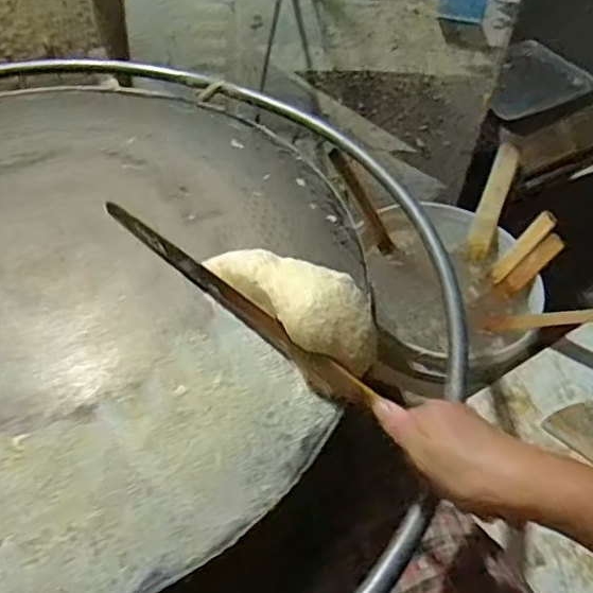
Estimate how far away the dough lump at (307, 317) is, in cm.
52.6
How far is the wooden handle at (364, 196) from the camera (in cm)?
90.6
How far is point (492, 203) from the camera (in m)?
0.903
